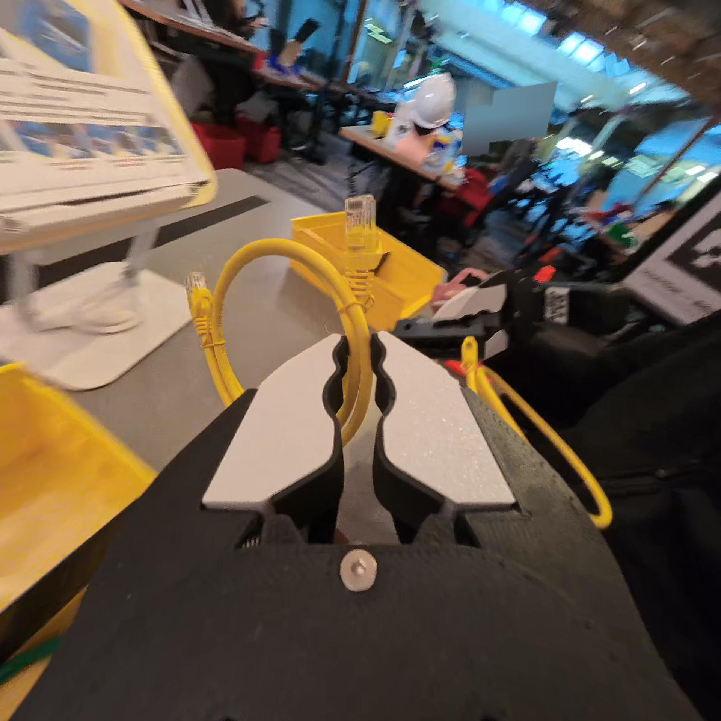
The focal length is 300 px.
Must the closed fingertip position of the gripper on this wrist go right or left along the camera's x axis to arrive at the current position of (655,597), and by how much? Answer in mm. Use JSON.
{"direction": "right", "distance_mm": 235}

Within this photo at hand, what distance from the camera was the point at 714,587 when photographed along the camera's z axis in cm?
22.0

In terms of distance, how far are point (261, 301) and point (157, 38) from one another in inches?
95.71

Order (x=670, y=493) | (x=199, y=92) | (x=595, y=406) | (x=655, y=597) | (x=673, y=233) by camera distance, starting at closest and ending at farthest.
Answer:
1. (x=655, y=597)
2. (x=670, y=493)
3. (x=595, y=406)
4. (x=673, y=233)
5. (x=199, y=92)

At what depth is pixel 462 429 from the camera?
8.0cm

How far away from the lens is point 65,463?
0.281 meters

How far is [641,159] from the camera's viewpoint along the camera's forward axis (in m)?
4.970

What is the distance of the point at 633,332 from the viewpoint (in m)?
0.638

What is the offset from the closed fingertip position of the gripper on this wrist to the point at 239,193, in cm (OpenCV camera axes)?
(-33.4, -45.1, 69.4)

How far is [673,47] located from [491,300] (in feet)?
23.660

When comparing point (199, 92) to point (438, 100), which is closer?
point (438, 100)

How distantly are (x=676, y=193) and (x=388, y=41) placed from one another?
5151 mm

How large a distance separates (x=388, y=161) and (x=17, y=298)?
191.4cm

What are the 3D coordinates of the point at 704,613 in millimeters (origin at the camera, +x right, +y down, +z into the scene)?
(251, 184, 221)

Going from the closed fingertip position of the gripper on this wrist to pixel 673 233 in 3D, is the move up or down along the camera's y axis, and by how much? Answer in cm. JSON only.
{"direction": "up", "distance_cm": 23.0}

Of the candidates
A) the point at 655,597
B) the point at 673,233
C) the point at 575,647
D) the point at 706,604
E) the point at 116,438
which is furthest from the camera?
the point at 673,233

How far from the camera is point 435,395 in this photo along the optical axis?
9.1 centimetres

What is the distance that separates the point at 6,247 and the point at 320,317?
399 millimetres

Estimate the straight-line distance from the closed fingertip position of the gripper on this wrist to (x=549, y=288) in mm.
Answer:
292

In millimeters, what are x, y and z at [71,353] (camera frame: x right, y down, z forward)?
(-344, -8, 360)

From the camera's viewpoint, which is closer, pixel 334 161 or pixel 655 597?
pixel 655 597

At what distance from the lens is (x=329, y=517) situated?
1.084ft

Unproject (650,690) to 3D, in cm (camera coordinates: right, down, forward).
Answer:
(3.9, 4.4, 4.1)

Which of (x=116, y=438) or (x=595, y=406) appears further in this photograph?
(x=595, y=406)

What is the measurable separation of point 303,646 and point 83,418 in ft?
0.884

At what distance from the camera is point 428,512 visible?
0.065 meters

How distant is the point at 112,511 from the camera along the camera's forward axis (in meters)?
0.271
